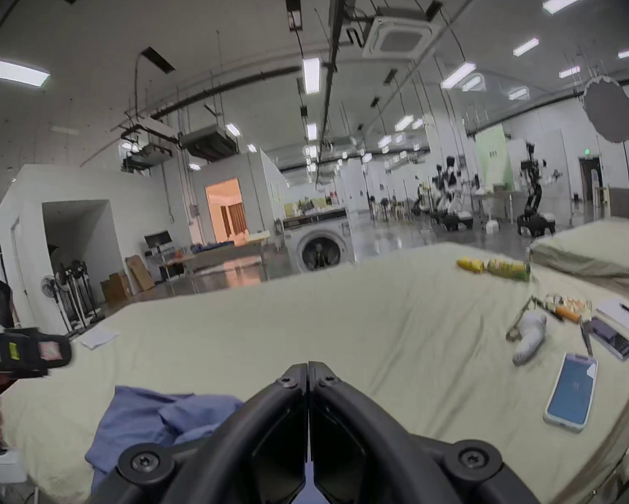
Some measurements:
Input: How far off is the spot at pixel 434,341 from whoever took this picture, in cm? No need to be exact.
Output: 42 centimeters
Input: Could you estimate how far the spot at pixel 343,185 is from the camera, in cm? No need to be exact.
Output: 785 centimeters
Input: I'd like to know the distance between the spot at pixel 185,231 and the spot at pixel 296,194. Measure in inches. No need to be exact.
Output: 152 inches
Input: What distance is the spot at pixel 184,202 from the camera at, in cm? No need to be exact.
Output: 600 centimeters
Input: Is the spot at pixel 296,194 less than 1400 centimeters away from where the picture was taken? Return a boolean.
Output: true
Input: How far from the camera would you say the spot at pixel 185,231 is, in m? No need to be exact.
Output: 6.11 meters
